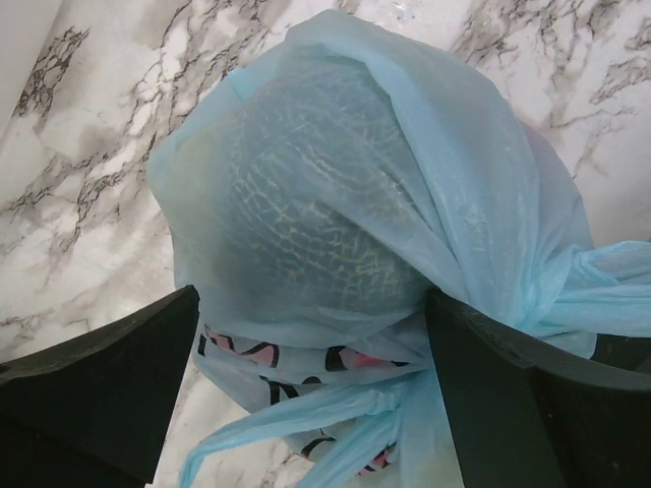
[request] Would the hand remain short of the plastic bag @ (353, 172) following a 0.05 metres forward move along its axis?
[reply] no
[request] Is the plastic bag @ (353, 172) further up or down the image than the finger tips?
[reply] up
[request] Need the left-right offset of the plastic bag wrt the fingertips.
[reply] right 0.014 metres
